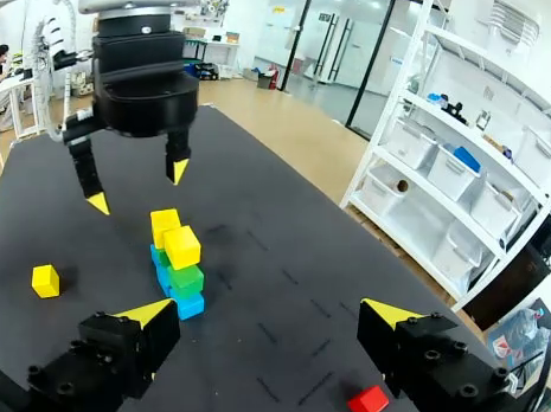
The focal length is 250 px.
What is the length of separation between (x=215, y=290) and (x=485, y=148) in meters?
1.474

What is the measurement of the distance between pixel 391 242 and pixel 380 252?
4.318ft

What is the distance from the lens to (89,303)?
0.227 meters

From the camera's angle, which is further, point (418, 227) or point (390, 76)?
point (390, 76)

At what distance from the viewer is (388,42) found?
2.383 m

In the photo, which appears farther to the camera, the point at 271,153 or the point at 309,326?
the point at 271,153

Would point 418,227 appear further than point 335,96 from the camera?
No

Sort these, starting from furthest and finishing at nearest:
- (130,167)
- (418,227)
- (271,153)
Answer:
(418,227) → (271,153) → (130,167)

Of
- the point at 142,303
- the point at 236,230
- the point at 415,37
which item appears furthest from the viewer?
the point at 415,37

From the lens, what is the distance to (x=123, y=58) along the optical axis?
0.129m

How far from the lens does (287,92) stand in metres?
4.000

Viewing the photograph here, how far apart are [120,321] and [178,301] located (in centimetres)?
19.3

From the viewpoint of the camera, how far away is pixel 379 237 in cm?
160.4

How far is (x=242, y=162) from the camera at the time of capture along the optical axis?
0.555 m

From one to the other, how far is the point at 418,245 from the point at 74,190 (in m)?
1.751

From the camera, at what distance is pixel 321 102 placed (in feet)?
11.734

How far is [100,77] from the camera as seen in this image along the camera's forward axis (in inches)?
4.88

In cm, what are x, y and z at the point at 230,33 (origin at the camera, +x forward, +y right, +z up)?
(351.2, -77.3, 296.7)

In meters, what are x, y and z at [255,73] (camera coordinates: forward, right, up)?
(3.924, -0.352, 2.301)

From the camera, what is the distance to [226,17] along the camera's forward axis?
3.276 metres

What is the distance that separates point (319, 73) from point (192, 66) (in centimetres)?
197.3

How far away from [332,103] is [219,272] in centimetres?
363.6

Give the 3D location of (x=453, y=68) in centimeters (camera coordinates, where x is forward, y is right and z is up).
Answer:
(124.1, 125.1, 99.9)
